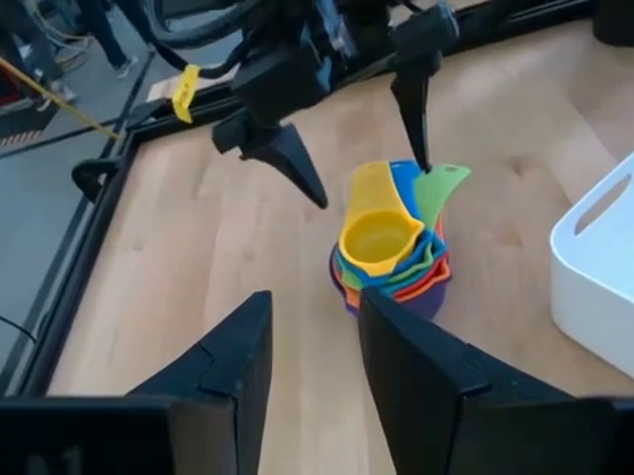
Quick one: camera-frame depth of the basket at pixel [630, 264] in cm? roughly 29.1 cm
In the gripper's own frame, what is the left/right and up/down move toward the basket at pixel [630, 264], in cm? right by 23.2 cm / down by 5.9 cm
